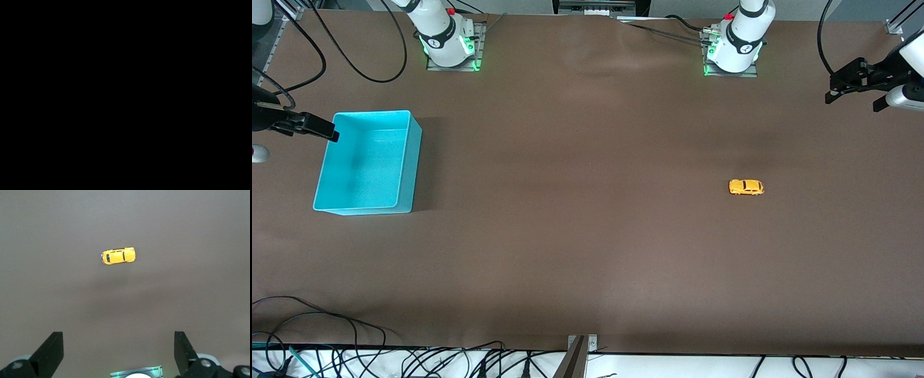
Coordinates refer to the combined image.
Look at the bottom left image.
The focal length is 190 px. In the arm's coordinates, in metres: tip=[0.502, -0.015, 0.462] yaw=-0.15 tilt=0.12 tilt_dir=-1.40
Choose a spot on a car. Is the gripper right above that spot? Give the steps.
Car: pixel (118, 256)
Spot straight below the gripper: (122, 254)
Offset right in the picture ≈ -0.011 m
Offset up in the picture ≈ -0.006 m
Picture right, in the arm's axes = (cos(yaw), sin(yaw)) = (cos(-0.15), sin(-0.15)) = (0.989, -0.149)
Picture up, in the arm's axes = (-sin(yaw), cos(yaw)) = (0.149, 0.989)
Move = offset right · picture right + offset up · picture up = -0.011 · (0.989, -0.149) + (-0.006) · (0.149, 0.989) = (-0.012, -0.004) m
Target = tip + move = (0.502, -0.015) + (-0.012, -0.004) = (0.490, -0.019) m
Length of the move = √((-0.012)² + (-0.004)²) = 0.013 m
Lined up (within 0.02 m)? 0.013 < 0.02, so yes
